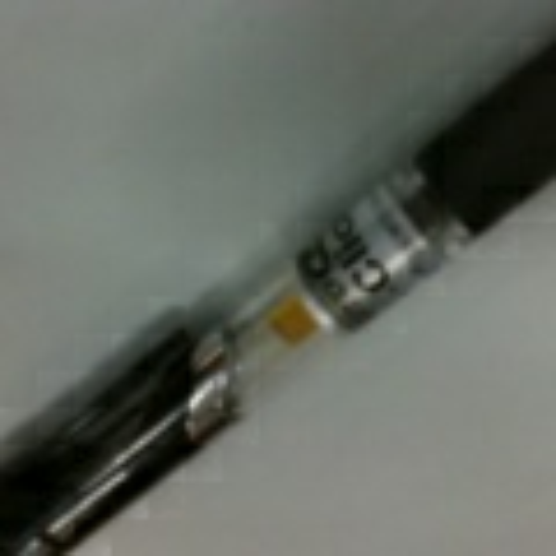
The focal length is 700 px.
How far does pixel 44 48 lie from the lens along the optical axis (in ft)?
0.263

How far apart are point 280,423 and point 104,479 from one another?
0.083 feet

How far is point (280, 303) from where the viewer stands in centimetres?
8.4

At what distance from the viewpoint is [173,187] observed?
8.6 centimetres

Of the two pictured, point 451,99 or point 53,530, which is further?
point 53,530

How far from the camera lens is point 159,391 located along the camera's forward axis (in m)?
0.091

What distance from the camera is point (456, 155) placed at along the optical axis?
0.076 meters

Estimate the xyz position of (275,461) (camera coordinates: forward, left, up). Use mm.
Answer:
(105, 4, -24)

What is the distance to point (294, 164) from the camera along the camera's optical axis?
84 millimetres

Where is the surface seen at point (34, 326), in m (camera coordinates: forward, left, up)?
(0.097, 0.036, -0.004)

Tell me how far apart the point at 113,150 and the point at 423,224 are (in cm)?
3.8

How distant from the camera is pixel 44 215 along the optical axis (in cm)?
8.9

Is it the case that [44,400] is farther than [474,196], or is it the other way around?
[44,400]

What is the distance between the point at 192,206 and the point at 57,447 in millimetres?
42

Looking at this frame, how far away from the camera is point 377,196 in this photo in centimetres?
7.9

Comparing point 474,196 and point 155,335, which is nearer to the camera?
point 474,196

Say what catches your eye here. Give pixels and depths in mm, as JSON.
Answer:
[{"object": "pen", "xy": [312, 312], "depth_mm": 81}]

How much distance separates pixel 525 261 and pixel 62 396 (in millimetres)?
67
